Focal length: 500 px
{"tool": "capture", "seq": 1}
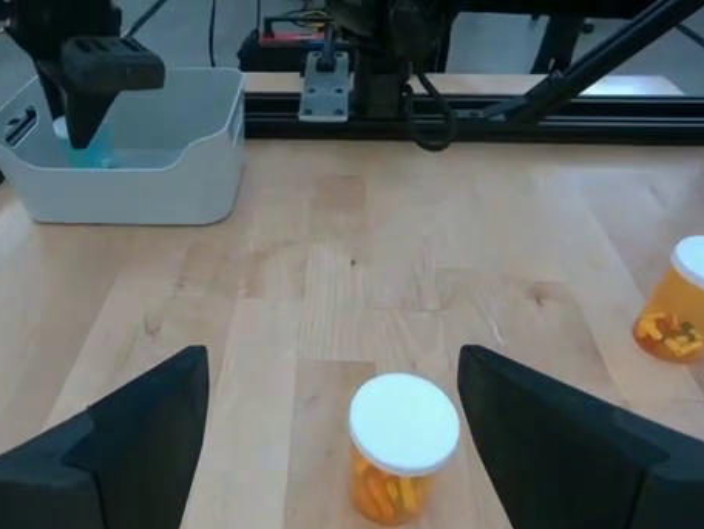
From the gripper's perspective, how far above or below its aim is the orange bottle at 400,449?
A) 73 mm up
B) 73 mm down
B) 73 mm down
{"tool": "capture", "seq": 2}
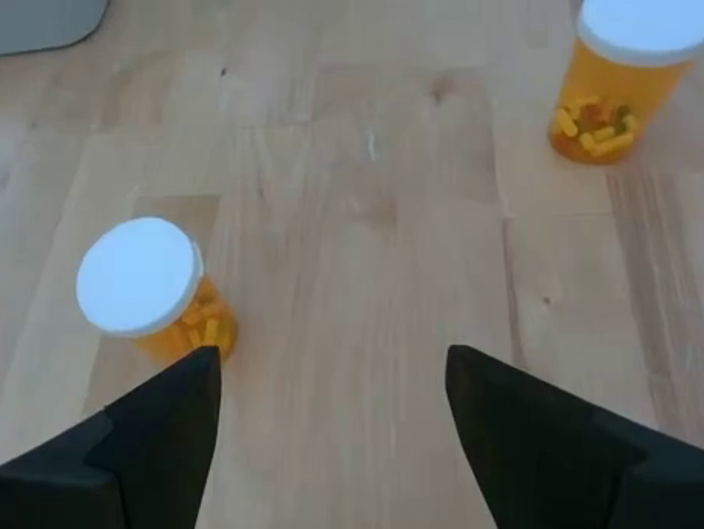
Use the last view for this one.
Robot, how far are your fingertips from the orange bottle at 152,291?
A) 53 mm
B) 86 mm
B) 86 mm
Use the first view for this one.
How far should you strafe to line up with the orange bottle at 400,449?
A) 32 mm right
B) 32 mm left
A) 32 mm right
